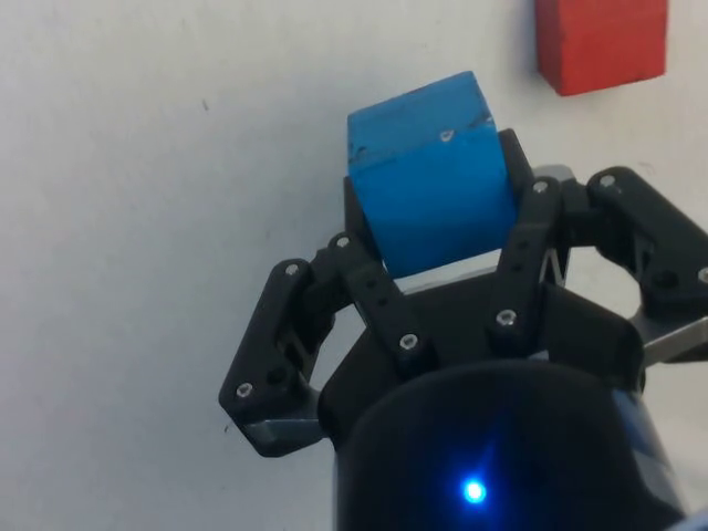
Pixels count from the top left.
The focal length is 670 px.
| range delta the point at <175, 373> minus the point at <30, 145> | 0.093 m |
